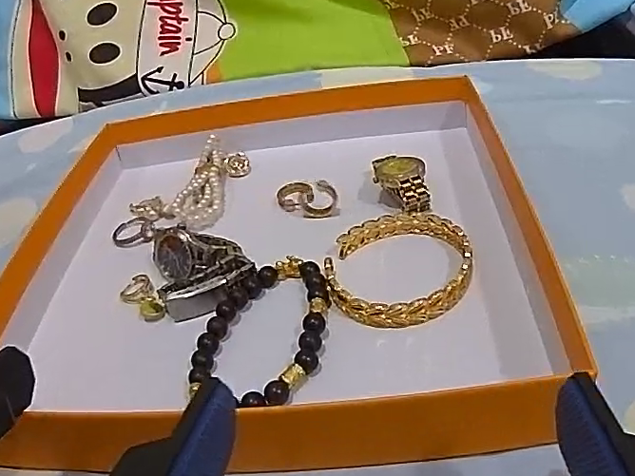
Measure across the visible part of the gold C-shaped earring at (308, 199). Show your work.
True span ≈ 2.9 cm
Edge pixels: (277, 202), (338, 197)
Span in the image = √((338 - 277)² + (202 - 197)²) = 61 px
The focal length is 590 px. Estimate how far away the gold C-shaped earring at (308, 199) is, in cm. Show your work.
Distance = focal length · true span / span in the image = 590 · 2.9 / 61 = 28.0 cm
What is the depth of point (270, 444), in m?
0.152
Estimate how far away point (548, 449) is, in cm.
16.0
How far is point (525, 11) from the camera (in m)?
0.422
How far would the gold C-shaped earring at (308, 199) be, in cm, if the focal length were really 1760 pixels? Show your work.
Distance = focal length · true span / span in the image = 1760 · 2.9 / 61 = 83.7 cm
